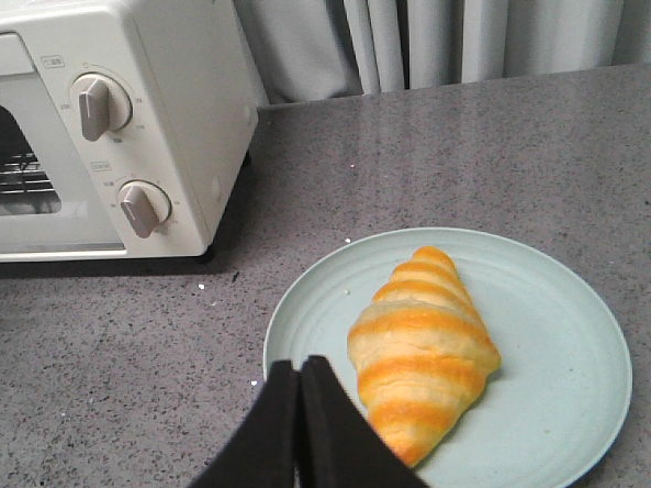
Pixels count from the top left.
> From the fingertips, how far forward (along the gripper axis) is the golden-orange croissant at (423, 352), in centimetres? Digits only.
14.9
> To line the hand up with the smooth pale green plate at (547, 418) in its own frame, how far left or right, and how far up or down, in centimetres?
right 13.2 / down 11.4
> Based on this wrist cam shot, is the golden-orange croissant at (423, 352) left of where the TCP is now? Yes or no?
No.
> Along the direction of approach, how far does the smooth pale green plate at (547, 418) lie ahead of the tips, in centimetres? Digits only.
14.0
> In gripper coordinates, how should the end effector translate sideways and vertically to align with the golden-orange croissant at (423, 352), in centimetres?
right 6.5 / down 7.9
